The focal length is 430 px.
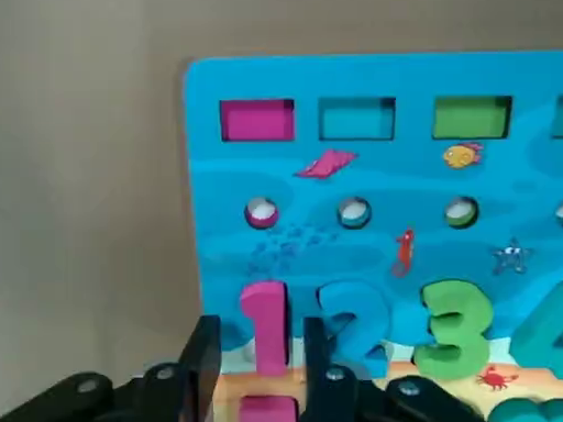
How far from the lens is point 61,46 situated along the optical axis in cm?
14.2

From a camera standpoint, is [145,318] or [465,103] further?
[145,318]

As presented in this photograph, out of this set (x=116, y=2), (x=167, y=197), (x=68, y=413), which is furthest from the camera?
(x=167, y=197)

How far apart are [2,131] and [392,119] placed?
5.41 inches

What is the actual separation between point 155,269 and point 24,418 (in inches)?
3.03

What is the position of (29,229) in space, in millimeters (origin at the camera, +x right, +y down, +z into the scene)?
(-97, 7, 164)

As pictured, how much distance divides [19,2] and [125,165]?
62 mm

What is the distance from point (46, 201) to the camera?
0.160m

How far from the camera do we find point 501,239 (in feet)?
0.490

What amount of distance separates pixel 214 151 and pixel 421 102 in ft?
0.230

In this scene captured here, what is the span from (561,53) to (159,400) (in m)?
0.150

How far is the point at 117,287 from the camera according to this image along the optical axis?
0.170 m

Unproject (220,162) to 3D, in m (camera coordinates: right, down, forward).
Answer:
(-0.021, -0.017, 0.146)

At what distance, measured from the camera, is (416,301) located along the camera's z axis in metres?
0.158

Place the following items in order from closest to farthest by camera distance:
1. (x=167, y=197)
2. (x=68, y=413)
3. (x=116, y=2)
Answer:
(x=68, y=413) < (x=116, y=2) < (x=167, y=197)

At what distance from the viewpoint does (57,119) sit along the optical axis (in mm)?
150

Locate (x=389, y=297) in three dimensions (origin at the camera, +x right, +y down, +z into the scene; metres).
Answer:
(0.040, 0.032, 0.158)

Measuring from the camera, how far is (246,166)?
14.6cm

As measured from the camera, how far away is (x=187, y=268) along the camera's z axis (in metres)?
0.165

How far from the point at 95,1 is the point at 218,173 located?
0.068 metres

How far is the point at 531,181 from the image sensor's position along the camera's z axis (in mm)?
142

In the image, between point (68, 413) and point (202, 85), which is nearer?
point (68, 413)

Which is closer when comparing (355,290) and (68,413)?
(68,413)
